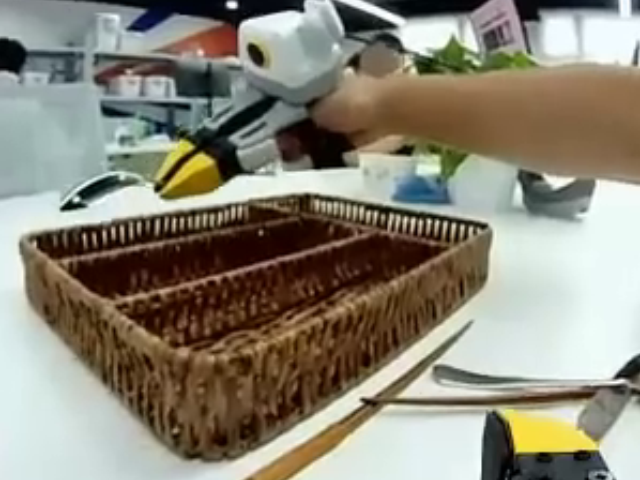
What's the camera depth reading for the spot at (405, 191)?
It's roughly 88.2 cm from the lens.

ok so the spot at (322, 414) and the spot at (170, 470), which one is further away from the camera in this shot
The spot at (322, 414) is further.

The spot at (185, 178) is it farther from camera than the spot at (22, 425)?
Yep

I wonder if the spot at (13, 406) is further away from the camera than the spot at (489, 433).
Yep

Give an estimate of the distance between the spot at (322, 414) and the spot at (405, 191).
Somewhere around 71.2 cm.

